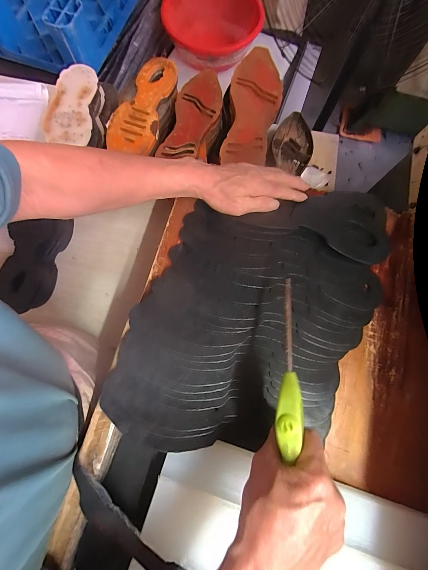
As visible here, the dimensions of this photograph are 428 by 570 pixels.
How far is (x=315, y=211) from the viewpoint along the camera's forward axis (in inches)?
14.57

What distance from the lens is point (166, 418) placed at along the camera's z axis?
0.306 m

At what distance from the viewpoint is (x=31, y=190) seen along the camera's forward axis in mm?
276

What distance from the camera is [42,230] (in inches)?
21.13

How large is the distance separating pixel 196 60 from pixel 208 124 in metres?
0.810

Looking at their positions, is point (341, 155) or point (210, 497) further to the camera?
point (341, 155)

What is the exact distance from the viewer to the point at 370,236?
0.372 metres

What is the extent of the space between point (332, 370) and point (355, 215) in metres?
0.237

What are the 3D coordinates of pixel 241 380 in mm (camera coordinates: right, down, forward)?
(38, 131, 328)

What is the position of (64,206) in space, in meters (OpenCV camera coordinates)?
(-0.190, -0.099, 0.303)

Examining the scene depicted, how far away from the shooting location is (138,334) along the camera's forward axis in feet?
1.070

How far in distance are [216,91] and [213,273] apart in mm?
451

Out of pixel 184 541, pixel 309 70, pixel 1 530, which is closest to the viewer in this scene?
pixel 1 530

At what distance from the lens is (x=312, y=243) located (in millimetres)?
366

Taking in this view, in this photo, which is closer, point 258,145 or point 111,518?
point 111,518

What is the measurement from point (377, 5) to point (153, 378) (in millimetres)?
951

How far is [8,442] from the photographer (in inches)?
8.12

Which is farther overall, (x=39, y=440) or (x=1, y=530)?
(x=39, y=440)

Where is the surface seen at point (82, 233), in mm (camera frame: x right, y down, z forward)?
(-326, -127, 593)

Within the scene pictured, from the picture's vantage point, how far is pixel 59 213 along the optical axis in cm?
31.2

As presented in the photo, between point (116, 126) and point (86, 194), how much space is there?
30.4 centimetres

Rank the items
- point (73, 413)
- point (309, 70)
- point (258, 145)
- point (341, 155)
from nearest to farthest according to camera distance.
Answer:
point (73, 413)
point (258, 145)
point (309, 70)
point (341, 155)

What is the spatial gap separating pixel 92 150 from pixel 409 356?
51.3 centimetres
